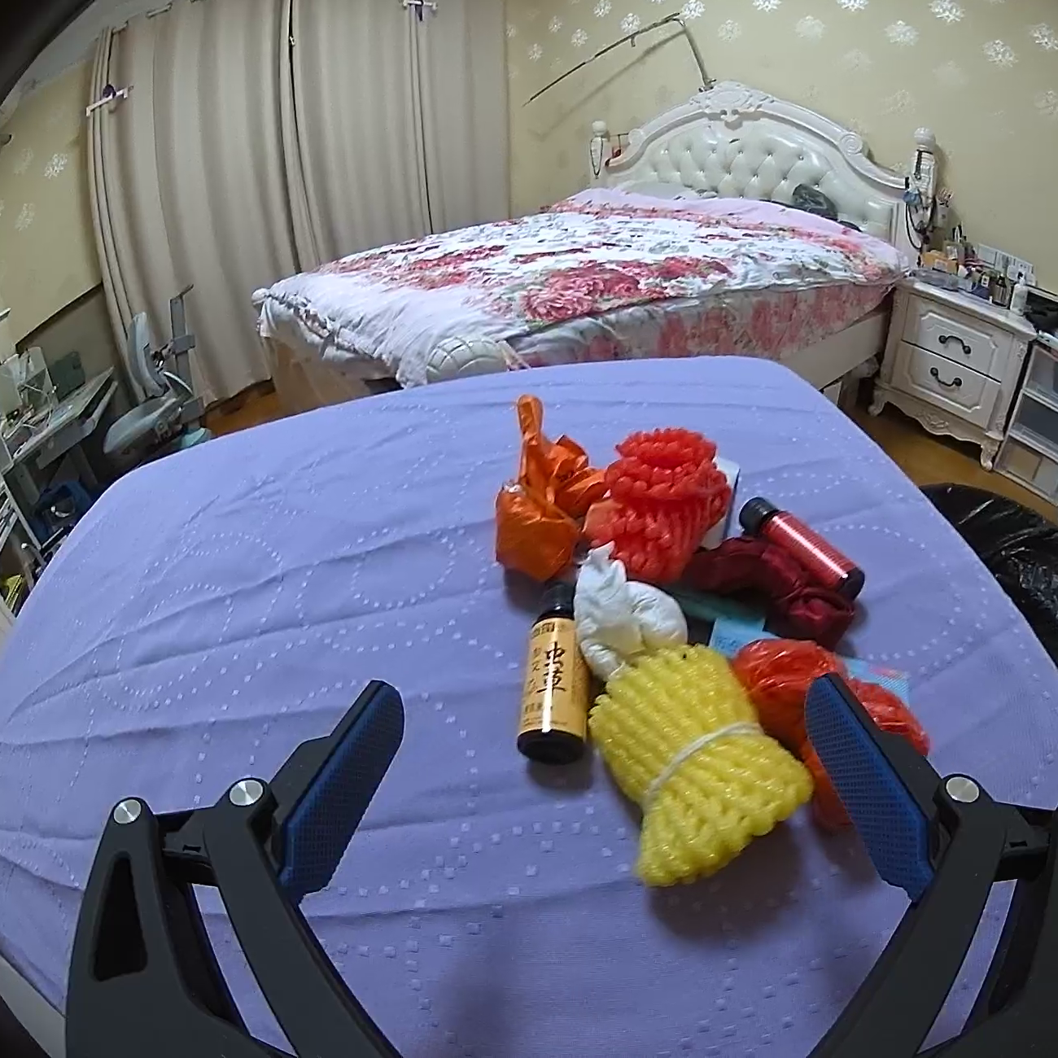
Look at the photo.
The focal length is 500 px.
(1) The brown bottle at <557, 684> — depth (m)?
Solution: 0.166 metres
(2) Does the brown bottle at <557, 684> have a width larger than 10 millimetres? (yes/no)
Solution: Yes
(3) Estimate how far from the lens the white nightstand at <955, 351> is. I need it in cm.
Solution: 128.9 centimetres
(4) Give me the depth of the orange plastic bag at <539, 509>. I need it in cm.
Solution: 21.5 centimetres
